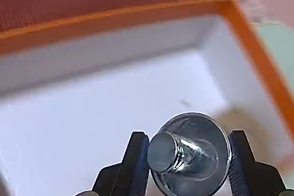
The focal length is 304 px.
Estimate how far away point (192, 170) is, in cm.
10.8
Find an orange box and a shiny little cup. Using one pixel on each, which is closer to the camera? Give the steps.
Orange box: at (279, 86), depth: about 20.1 cm
Shiny little cup: at (189, 157), depth: about 10.9 cm
Comparison: 10.9 < 20.1
Closer to the camera: shiny little cup
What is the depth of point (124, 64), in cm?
22.6
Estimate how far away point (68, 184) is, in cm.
16.8
